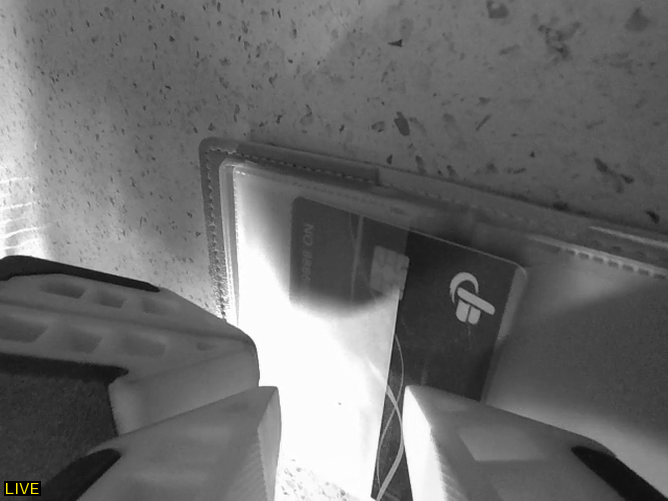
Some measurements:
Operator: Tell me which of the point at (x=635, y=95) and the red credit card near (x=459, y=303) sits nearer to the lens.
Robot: the point at (x=635, y=95)
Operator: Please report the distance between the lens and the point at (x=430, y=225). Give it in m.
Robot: 0.083 metres
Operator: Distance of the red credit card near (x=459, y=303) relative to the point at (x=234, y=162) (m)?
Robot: 0.075 metres
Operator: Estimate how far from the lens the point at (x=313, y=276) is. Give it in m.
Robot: 0.106 metres
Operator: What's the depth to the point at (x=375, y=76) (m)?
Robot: 0.088 metres
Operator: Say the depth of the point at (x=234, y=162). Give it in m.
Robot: 0.118 metres
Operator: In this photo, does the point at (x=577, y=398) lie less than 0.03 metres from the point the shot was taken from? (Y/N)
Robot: N
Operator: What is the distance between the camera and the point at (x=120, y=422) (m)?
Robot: 0.076 metres
